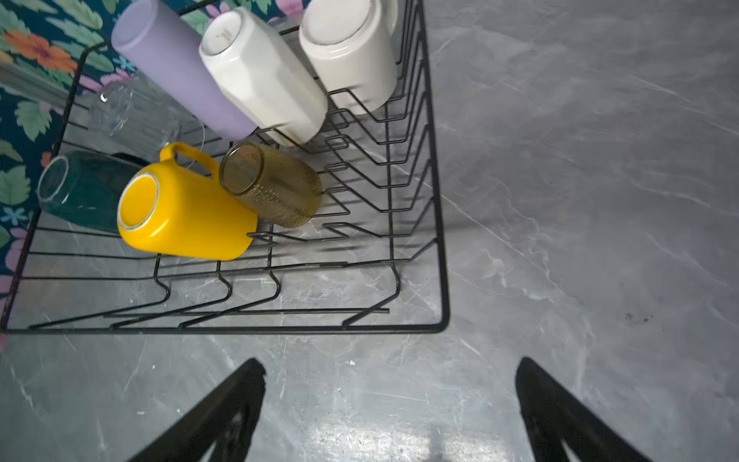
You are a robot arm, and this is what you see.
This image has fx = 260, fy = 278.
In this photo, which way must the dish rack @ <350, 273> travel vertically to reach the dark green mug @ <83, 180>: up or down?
Up
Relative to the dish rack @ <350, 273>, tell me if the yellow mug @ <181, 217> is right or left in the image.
Left
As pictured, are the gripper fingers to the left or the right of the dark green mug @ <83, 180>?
Right
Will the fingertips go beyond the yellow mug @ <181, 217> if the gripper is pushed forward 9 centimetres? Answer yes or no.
No
